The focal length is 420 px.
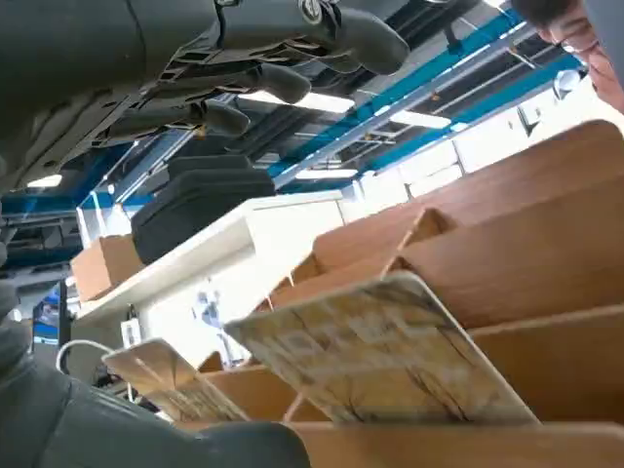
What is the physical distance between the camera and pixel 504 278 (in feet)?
0.58

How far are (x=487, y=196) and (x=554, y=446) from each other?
0.542ft

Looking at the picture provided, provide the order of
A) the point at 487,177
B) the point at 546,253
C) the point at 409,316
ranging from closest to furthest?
the point at 409,316
the point at 546,253
the point at 487,177

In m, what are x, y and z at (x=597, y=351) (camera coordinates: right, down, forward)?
(0.066, 0.027, 0.097)

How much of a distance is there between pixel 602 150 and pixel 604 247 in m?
0.06

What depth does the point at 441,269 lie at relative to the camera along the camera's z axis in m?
0.20

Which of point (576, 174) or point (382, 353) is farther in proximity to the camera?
point (576, 174)

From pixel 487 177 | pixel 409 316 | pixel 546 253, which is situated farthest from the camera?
pixel 487 177

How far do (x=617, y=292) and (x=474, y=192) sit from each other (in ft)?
0.29

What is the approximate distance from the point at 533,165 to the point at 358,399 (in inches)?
6.29

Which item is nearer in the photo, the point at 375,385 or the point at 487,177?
the point at 375,385

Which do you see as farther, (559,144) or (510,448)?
(559,144)

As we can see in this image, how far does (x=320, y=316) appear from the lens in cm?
8.5

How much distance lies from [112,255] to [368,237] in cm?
82.1

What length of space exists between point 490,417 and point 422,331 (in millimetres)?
29

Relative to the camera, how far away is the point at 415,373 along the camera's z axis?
87 mm

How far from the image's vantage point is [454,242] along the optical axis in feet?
0.62

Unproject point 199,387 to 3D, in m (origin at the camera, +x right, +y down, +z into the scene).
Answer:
(-0.041, 0.056, 0.151)

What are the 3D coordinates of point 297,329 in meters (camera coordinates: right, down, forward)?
(-0.003, 0.021, 0.091)

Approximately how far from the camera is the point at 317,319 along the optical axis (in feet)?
0.28

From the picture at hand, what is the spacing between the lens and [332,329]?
0.09m

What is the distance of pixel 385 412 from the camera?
103mm

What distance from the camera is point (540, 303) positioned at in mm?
171
